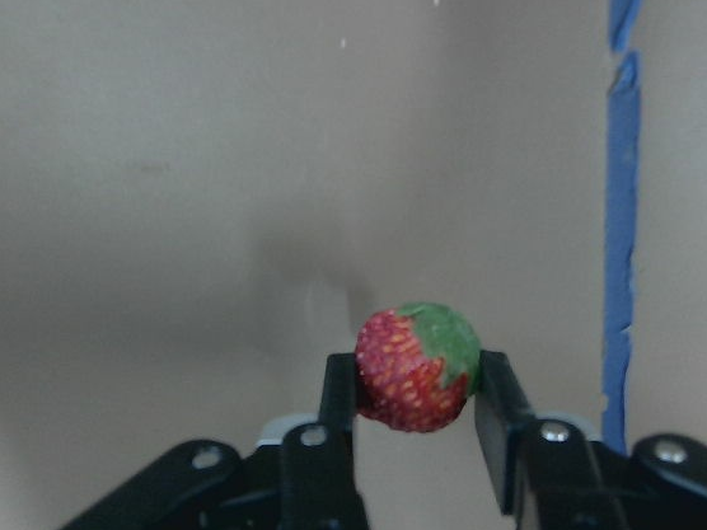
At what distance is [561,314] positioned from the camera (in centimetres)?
18.2

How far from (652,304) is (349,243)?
0.099 meters

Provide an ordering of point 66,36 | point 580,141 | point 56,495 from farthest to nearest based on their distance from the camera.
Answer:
point 56,495
point 580,141
point 66,36

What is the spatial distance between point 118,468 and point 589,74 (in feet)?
0.588

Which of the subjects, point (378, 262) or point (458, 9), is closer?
point (458, 9)

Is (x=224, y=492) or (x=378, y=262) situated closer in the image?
(x=224, y=492)

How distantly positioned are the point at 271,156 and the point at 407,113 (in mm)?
37

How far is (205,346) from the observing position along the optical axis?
0.174 metres

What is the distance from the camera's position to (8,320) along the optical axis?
0.166 metres

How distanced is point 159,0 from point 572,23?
0.103 m

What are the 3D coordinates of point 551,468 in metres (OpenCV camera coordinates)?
(0.034, 0.035, 0.102)

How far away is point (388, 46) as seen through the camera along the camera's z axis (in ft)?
0.487

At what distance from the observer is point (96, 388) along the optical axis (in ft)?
0.577

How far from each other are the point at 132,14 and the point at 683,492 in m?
0.150

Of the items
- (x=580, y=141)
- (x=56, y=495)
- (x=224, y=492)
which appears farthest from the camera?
(x=56, y=495)

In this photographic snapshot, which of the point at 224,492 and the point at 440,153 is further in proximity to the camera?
the point at 440,153

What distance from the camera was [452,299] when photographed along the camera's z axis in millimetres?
177

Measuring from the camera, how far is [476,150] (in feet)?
0.527

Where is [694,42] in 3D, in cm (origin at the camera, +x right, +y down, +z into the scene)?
(9.2, -6.0, 15.6)

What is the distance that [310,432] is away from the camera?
0.115 meters

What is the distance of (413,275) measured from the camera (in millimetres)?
173

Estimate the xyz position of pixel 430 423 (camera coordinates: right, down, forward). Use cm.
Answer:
(1.9, 4.0, 15.0)

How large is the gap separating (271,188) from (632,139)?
0.334 feet
